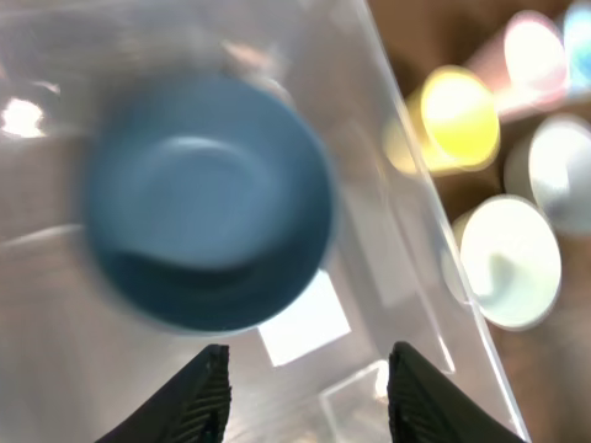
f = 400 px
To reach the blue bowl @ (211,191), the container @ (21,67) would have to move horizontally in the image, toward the right.
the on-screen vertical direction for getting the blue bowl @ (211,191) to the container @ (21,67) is up
